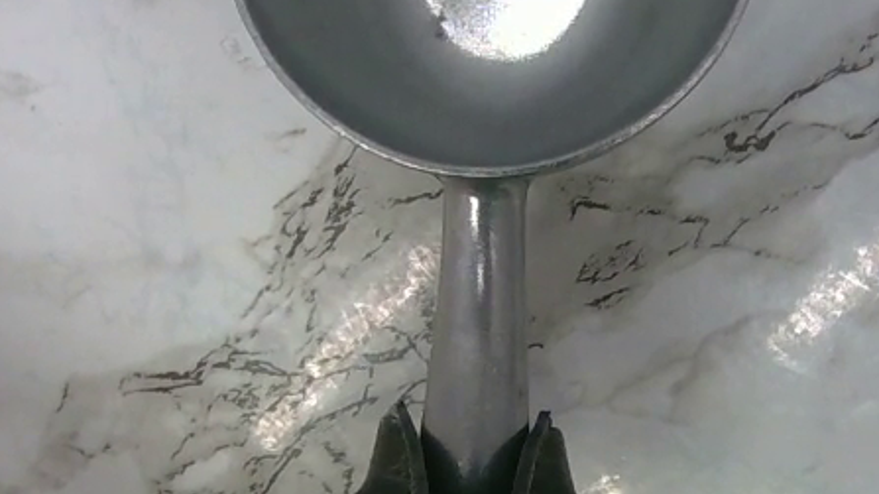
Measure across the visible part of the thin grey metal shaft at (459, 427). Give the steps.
Physical size ~ 1.7 cm
Edge pixels: (423, 426), (525, 429)
Apparent size = sqrt((525 - 423)**2 + (429 - 426)**2) = 102 px
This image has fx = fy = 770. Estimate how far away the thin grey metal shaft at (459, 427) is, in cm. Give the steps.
Depth = focal length * physical size / apparent size = 770 * 1.7 / 102 = 12.8 cm
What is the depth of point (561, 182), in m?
0.159
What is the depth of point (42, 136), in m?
0.167
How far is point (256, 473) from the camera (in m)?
0.183
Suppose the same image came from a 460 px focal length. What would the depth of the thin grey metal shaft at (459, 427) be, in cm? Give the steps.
Depth = focal length * physical size / apparent size = 460 * 1.7 / 102 = 7.7 cm
